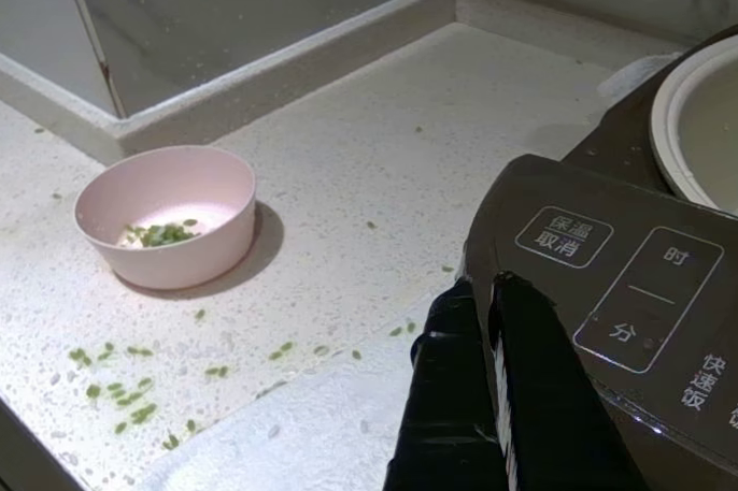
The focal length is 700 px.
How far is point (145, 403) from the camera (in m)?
0.393
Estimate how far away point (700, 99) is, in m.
0.304
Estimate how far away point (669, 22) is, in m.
0.620
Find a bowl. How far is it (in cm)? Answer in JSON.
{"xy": [175, 185], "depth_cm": 50.5}
